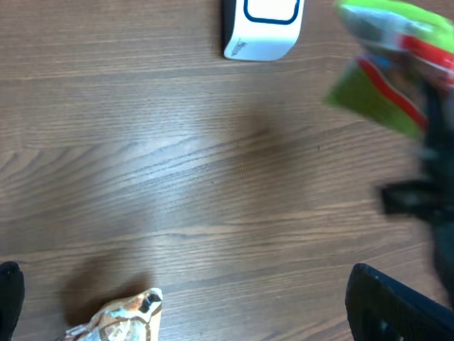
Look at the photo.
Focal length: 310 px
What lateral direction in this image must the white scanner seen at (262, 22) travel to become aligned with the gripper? left
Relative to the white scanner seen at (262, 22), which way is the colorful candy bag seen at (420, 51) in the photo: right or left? right
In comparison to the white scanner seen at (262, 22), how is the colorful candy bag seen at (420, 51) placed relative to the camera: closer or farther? closer
